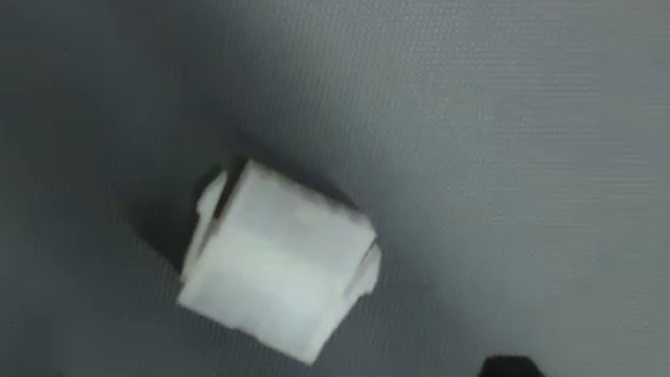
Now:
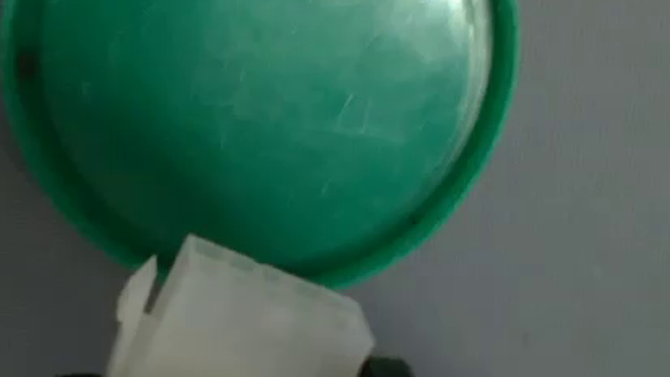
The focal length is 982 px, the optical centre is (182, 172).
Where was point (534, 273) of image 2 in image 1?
out of view
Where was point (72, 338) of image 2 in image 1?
out of view
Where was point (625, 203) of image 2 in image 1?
out of view
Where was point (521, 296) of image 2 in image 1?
out of view
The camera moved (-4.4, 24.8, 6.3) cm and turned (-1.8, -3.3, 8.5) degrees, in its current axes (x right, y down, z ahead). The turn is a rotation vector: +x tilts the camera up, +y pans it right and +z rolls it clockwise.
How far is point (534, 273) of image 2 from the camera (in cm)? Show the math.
Same point in image 1: out of view, so can't triangulate
Depth: about 18.6 cm
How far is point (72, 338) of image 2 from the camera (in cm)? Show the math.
Same point in image 1: out of view, so can't triangulate
Depth: about 19.6 cm
